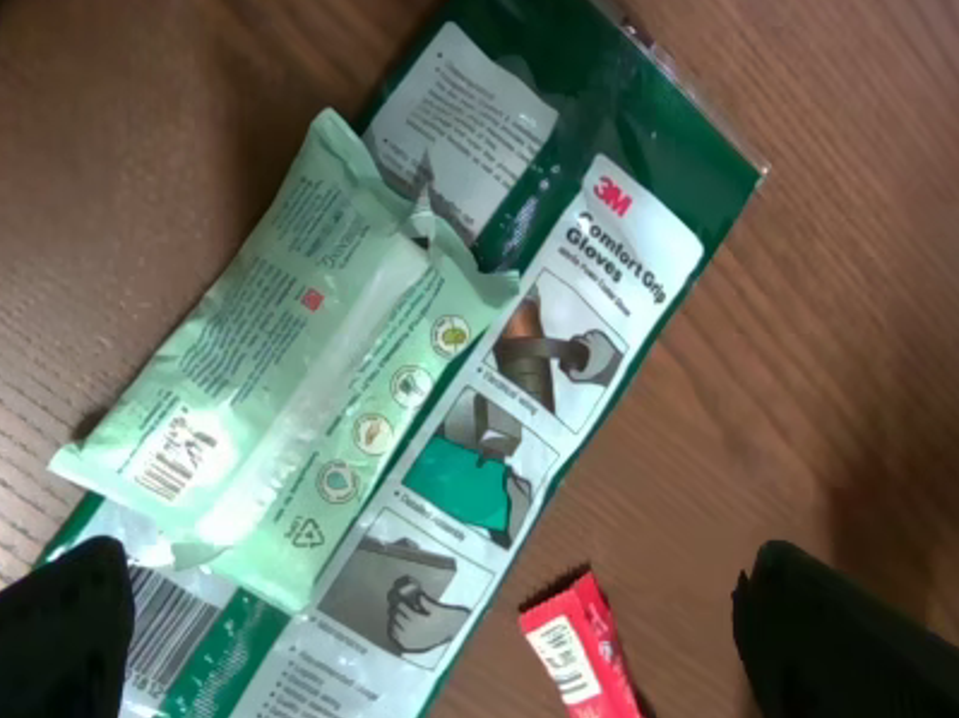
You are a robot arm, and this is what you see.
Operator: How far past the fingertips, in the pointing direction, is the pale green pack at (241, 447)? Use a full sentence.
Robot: Counting only the direction the gripper points, the pale green pack at (241, 447) is ahead of the jaw tips by 10.7cm.
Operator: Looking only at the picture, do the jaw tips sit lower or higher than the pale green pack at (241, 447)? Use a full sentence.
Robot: In the picture, the jaw tips appear lower than the pale green pack at (241, 447).
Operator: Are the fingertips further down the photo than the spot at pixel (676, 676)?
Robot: No.
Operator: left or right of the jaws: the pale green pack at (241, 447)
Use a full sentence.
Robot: To bring the tool in line with the pale green pack at (241, 447), nudge it left.
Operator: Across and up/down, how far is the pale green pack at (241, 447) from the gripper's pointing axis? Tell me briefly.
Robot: The gripper should go 5.2cm left and 5.9cm down.
